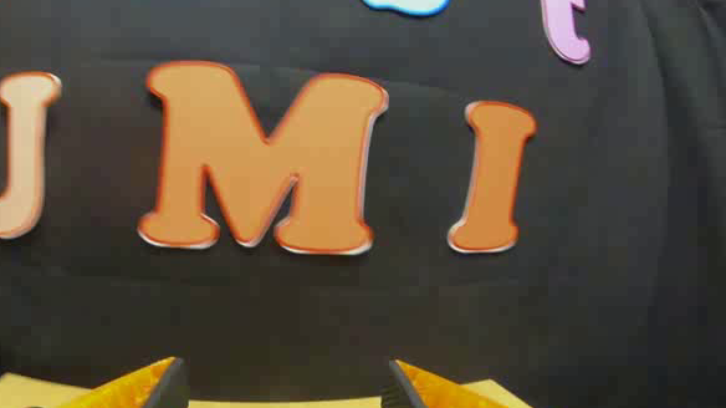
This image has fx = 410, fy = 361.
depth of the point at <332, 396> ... 62.6 cm
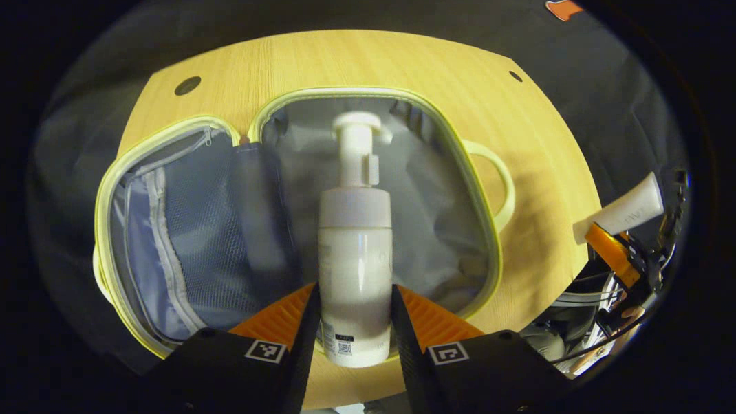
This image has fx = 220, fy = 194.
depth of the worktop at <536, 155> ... 38.8 cm
